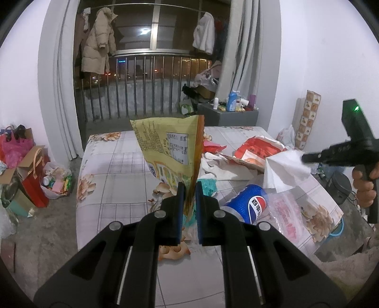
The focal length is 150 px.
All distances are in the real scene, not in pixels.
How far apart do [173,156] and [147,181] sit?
239mm

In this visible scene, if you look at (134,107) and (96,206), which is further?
(134,107)

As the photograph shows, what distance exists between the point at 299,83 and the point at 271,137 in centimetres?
140.7

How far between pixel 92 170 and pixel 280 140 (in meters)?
1.78

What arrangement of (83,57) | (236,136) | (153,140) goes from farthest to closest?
(83,57), (236,136), (153,140)

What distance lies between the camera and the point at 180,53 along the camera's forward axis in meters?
2.05

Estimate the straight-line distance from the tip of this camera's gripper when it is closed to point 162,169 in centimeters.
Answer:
3.4

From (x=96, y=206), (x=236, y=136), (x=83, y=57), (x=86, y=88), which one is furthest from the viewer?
(x=86, y=88)

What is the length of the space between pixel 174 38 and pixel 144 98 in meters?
1.22

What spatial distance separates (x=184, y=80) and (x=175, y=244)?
8.441 ft

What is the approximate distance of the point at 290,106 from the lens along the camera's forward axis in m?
1.41

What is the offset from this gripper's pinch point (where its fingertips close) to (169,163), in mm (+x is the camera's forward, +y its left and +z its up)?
(-2, 18, 24)

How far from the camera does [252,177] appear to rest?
0.36 m

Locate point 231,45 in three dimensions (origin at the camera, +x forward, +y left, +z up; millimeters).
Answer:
(1168, -424, 1082)

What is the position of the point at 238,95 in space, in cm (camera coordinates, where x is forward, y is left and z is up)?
(155.8, -57.1, 65.9)

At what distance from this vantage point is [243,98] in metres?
1.40

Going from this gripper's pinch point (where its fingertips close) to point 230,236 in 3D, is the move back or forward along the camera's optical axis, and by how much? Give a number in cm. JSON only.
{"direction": "back", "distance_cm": 7.4}

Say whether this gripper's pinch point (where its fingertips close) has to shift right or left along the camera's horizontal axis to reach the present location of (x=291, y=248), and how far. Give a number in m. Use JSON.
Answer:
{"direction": "right", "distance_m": 0.045}

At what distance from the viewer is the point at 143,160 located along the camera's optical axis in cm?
40.1

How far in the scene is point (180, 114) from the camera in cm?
243.6

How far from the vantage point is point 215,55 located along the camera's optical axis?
167.3cm

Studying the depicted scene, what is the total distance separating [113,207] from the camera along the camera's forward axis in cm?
25.2

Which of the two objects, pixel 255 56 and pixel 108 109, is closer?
pixel 255 56

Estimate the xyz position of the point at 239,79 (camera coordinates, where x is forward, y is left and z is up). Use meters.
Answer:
(1.442, -0.559, 0.819)

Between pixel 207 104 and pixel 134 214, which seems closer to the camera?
pixel 134 214

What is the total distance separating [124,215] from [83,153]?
4.212 feet

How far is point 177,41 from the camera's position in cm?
200.4
